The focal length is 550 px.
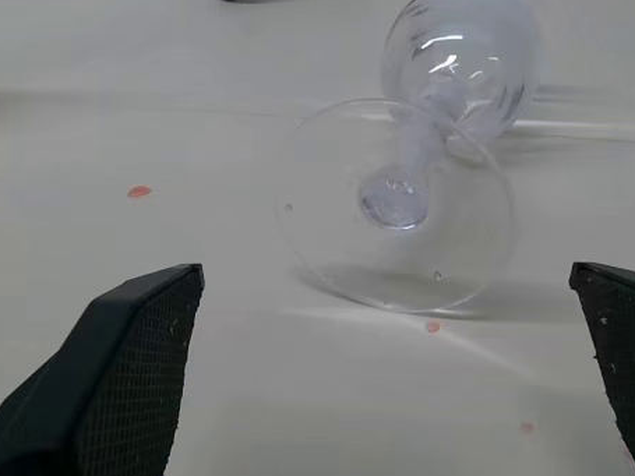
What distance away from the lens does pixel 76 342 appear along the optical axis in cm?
7.0

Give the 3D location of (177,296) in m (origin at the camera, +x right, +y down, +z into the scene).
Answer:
(-0.023, 0.009, 0.090)

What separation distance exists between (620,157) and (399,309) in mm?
147

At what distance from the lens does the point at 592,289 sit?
0.310 feet

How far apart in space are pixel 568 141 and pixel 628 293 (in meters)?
0.202

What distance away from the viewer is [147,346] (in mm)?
76

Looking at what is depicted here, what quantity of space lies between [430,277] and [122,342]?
144mm

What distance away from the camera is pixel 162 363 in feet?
0.266

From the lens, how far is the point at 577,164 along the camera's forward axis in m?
0.248

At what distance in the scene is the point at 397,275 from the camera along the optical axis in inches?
7.84

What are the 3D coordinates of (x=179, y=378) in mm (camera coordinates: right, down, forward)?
(-22, 22, 89)

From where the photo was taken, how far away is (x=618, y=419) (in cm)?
8.5

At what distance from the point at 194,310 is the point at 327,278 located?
0.105 m

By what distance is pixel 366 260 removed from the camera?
0.205 metres

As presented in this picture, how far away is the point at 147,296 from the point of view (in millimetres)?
79

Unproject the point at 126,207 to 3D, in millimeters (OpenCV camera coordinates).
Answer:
(-85, -14, 247)
